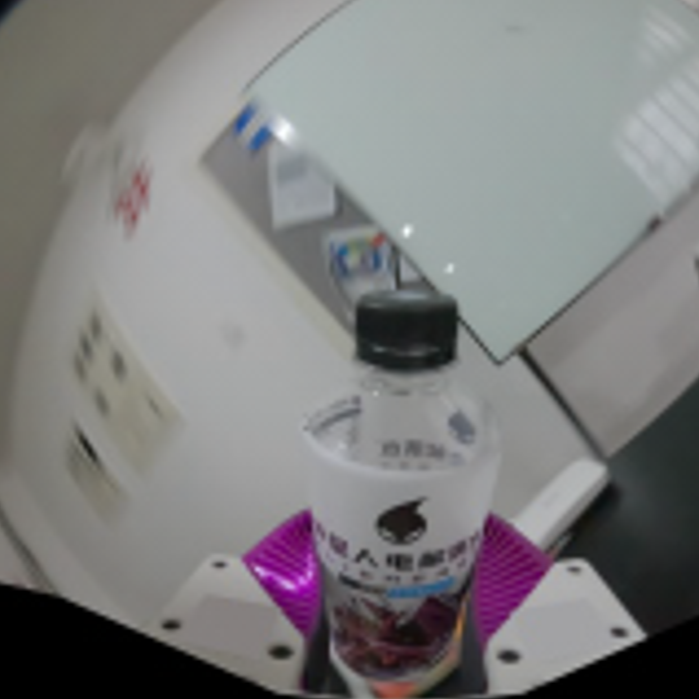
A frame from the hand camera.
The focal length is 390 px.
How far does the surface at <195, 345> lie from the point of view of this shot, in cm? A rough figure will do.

136 centimeters

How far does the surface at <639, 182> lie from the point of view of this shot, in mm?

521 millimeters

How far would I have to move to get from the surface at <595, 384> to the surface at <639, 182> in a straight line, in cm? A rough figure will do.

68 centimeters

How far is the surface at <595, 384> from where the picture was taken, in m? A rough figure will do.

1.00 meters

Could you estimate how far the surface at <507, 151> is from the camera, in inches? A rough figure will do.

24 inches

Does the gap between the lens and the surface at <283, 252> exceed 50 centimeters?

yes

